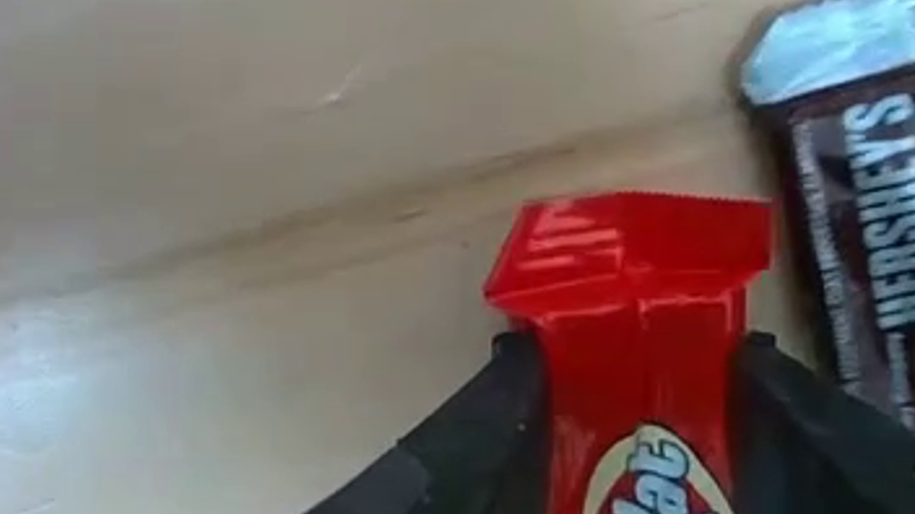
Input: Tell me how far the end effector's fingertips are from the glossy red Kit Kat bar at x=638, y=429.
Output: 0.014 m.
